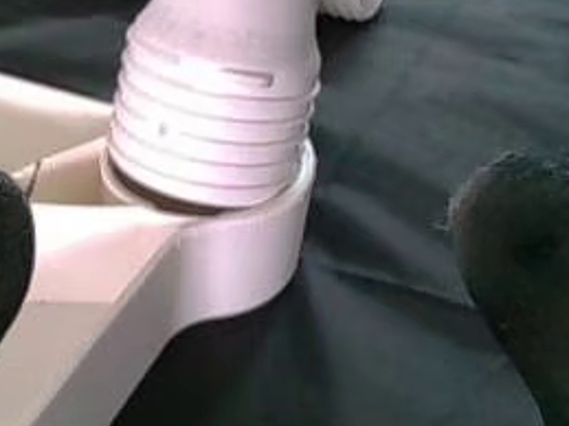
camera depth of the spot at pixel x=271, y=255 (cm)	24.1
estimated depth of the spot at pixel x=304, y=161 (cm)	25.2
the spot at pixel x=34, y=405 distance from lens (cm)	18.3
the spot at pixel x=266, y=229 camera distance (cm)	23.5
